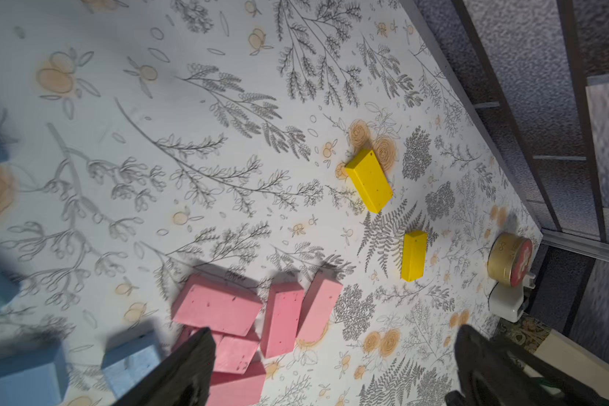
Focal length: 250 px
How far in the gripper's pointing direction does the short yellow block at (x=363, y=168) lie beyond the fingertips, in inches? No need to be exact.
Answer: 7 inches
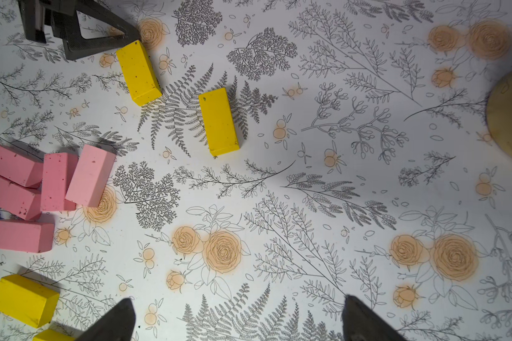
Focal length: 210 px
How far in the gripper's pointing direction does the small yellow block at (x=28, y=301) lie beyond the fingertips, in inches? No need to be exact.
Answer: 3 inches
